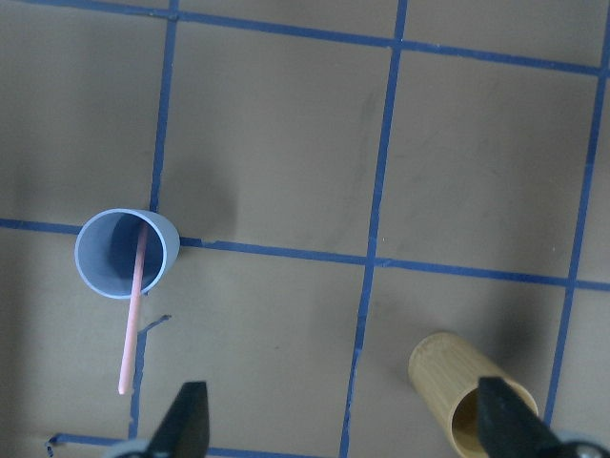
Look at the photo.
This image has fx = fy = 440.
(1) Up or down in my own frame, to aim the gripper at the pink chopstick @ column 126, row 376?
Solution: down
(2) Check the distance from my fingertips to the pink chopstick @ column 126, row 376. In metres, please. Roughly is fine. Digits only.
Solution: 0.29
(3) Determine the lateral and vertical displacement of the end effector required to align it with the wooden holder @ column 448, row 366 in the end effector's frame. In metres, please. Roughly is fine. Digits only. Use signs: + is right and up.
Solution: 0.12, -0.11
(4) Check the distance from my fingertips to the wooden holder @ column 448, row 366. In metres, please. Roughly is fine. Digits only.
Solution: 0.31
